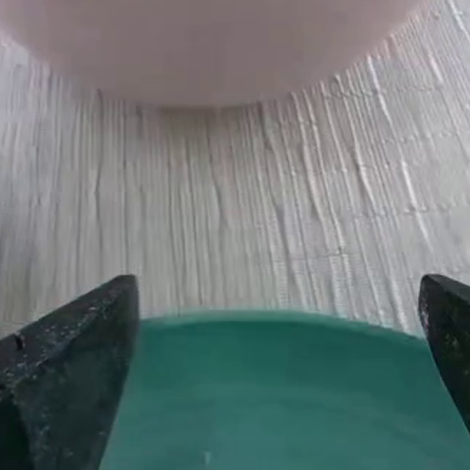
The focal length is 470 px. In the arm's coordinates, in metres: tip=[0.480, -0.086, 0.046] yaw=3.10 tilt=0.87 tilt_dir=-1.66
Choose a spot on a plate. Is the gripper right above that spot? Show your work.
Plate: at (267, 390)
Spot straight below the gripper: (265, 336)
Offset right in the picture ≈ 0.001 m
Offset up in the picture ≈ -0.014 m
Picture right, in the arm's axes = (cos(yaw), sin(yaw)) = (cos(3.10), sin(3.10)) = (-0.999, 0.042)
Picture up, in the arm's axes = (-sin(yaw), cos(yaw)) = (-0.042, -0.999)
Move = offset right * picture right + offset up * picture up = 0.001 * (-0.999, 0.042) + (-0.014) * (-0.042, -0.999) = (0.000, 0.014) m
Goal = tip + move = (0.480, -0.086) + (0.000, 0.014) = (0.480, -0.072) m
Length of the move = sqrt(0.000^2 + 0.014^2) = 0.014 m
Lined up (within 0.02 m)? 0.014 < 0.02, so yes
